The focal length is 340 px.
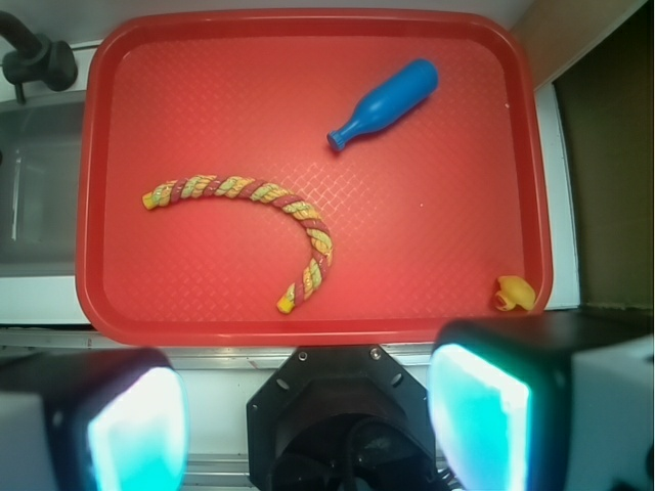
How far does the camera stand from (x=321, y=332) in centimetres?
28.3

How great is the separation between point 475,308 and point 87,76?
17.09 inches

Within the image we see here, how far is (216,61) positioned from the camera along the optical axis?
0.312 meters

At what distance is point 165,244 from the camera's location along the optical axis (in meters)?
0.299

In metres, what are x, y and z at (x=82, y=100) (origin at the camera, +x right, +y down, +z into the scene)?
(-0.225, -0.147, 0.314)

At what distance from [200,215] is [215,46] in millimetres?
165

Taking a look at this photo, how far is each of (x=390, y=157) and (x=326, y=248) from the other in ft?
0.337

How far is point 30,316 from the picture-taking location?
0.295 meters

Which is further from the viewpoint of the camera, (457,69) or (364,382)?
(457,69)

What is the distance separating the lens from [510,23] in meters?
0.311

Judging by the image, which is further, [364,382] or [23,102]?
[23,102]

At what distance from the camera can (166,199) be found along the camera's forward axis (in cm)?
29.6

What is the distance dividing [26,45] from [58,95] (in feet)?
0.177

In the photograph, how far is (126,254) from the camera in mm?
298

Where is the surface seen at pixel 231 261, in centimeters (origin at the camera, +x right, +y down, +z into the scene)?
(-7.0, 1.0, 29.8)

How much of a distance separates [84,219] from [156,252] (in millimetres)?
68

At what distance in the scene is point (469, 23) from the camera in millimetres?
307

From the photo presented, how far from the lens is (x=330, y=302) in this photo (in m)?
0.297

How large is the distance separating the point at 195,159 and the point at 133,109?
3.14 inches

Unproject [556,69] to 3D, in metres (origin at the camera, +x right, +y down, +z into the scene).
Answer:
(0.217, -0.161, 0.276)
